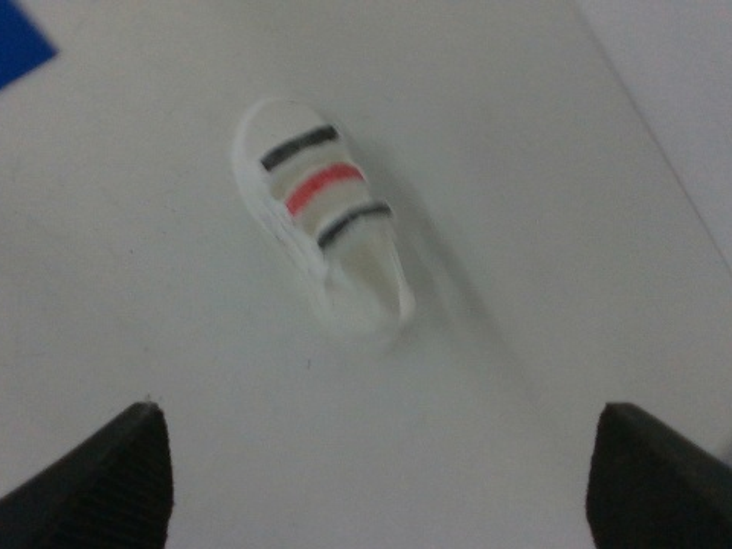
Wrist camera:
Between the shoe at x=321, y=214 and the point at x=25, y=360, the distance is 140 mm.
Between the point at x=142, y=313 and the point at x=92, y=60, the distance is 116 mm.
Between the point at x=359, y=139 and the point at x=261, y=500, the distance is 186 mm.
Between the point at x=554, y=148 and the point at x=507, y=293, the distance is 91 mm.
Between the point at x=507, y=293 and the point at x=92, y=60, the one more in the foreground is the point at x=92, y=60.
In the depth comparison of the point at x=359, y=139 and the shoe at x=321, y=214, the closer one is the shoe at x=321, y=214.
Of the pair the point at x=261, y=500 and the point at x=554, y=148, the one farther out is the point at x=554, y=148.
